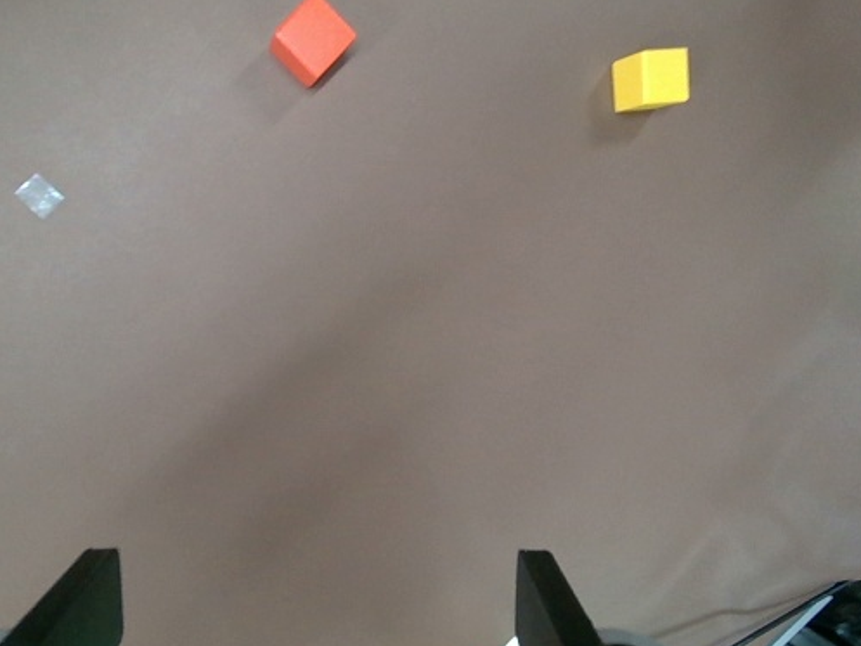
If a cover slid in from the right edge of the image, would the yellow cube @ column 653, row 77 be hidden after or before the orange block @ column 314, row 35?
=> before
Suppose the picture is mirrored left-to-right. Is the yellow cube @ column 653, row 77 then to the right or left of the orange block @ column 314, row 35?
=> left
